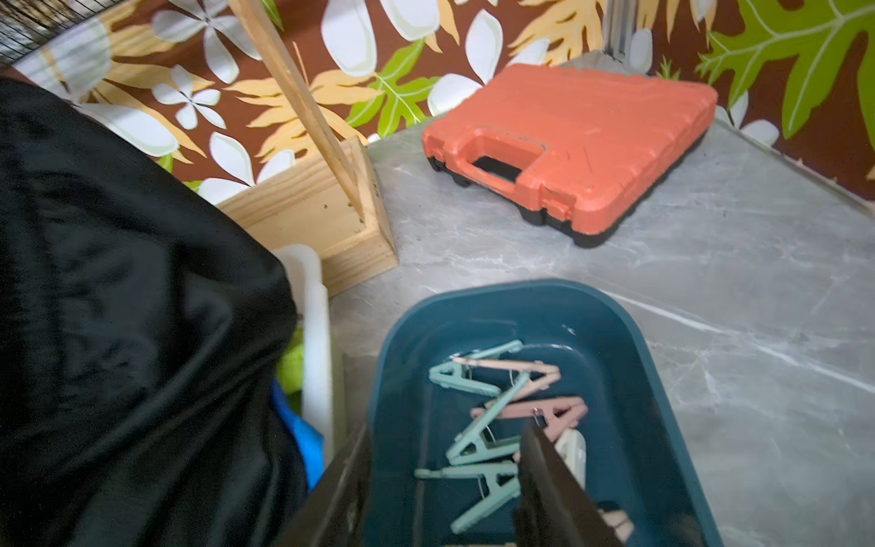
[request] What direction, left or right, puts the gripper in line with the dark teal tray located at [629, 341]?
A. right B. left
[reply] A
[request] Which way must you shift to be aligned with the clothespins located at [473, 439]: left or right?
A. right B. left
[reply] A
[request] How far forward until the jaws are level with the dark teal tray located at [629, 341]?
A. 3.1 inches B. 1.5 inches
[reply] A
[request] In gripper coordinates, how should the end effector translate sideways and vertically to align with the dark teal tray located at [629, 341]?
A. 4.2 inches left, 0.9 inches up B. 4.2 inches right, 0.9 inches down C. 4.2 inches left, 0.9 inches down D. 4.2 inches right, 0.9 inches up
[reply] B
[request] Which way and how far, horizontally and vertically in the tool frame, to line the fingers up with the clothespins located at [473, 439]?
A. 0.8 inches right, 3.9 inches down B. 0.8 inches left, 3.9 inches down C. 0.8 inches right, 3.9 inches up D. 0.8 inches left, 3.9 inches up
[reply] A
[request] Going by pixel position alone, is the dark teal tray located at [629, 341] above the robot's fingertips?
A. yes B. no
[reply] A
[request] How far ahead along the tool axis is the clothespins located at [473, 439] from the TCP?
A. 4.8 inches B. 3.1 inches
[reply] B
